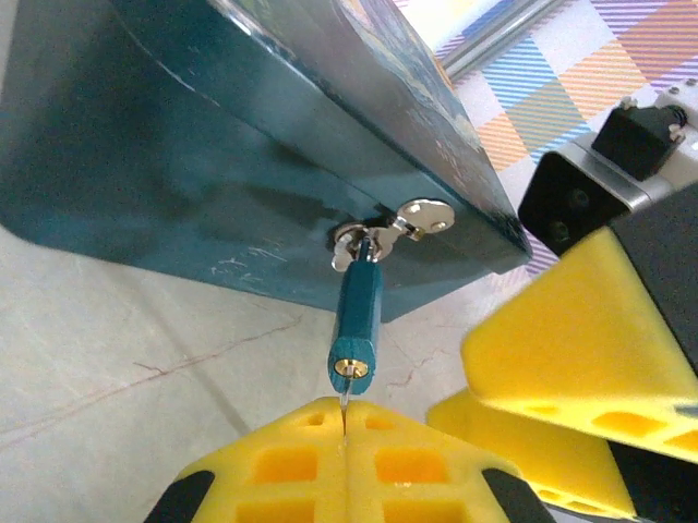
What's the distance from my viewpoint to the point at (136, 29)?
about 62 mm

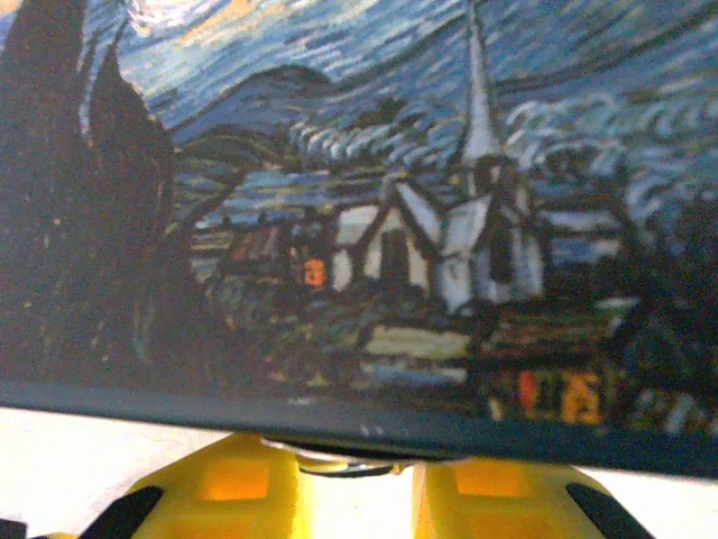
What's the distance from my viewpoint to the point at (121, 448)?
about 268 mm

